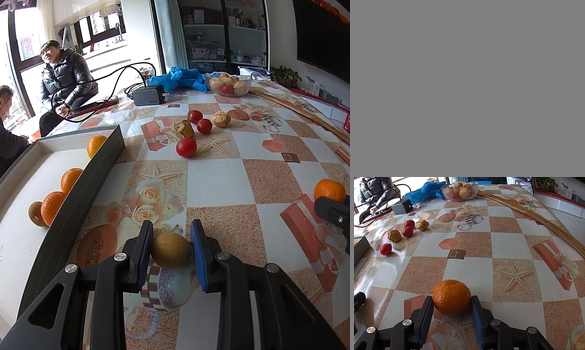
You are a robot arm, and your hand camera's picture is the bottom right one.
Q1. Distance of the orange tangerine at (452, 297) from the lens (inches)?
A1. In this image, the depth of the orange tangerine at (452, 297) is roughly 4.0 in.

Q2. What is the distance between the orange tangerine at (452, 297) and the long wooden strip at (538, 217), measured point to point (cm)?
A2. Measured in 3D, the distance from the orange tangerine at (452, 297) to the long wooden strip at (538, 217) is 26.6 cm.

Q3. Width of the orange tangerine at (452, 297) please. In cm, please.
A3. The physical width of the orange tangerine at (452, 297) comes out to 3.6 cm.

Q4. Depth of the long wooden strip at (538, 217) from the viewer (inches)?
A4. The long wooden strip at (538, 217) appears at a camera distance of 8.4 in.

